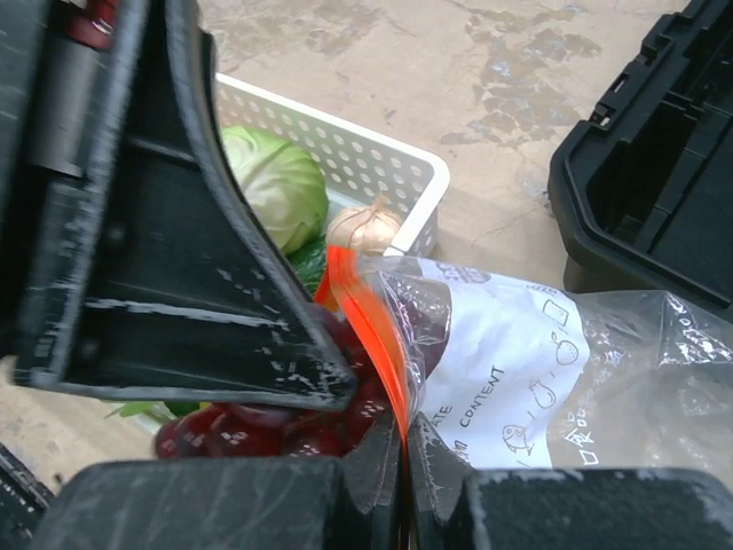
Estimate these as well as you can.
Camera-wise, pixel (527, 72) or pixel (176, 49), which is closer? Pixel (176, 49).
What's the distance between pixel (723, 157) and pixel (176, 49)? 0.387 meters.
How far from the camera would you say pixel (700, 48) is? 0.288 meters.
